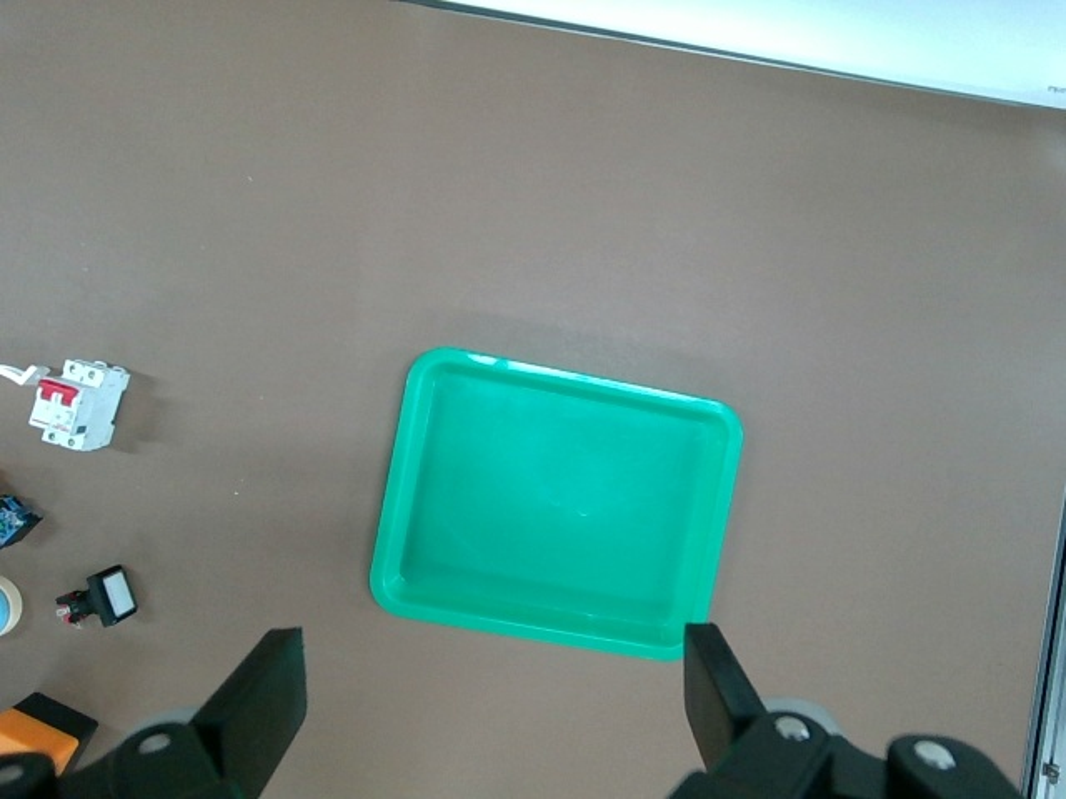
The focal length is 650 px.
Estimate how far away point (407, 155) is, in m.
0.63
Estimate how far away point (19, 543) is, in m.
0.62
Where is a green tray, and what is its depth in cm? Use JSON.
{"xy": [557, 506], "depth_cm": 65.3}
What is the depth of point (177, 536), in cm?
63.3
